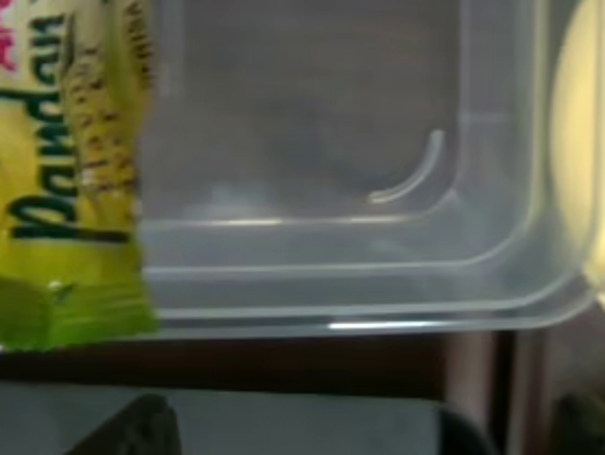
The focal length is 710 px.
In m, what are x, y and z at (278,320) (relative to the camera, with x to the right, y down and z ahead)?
(-0.007, 0.029, 0.230)

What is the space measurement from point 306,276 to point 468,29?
9.5cm

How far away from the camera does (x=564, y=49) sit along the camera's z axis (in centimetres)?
20.5

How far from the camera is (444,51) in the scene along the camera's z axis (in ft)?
0.733

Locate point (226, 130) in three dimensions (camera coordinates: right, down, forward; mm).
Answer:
(-24, -31, 227)

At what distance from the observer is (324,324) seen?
230 millimetres

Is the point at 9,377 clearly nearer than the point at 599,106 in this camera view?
No

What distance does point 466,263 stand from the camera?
23.0 centimetres

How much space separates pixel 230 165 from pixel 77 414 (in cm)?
9.5

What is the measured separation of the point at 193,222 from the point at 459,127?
0.297 feet

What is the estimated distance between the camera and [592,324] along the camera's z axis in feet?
0.771

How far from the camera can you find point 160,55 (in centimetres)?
22.4

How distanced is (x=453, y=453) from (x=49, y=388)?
134 millimetres

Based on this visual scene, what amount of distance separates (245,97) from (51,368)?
0.351 feet

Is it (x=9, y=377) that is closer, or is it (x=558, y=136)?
(x=558, y=136)

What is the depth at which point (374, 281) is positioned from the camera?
0.759 ft

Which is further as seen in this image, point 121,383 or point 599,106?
point 121,383

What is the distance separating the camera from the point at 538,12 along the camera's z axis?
0.727 ft

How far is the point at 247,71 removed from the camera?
22.5 centimetres

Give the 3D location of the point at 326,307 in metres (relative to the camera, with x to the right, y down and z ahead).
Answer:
(0.008, 0.025, 0.229)

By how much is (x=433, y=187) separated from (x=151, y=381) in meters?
0.111
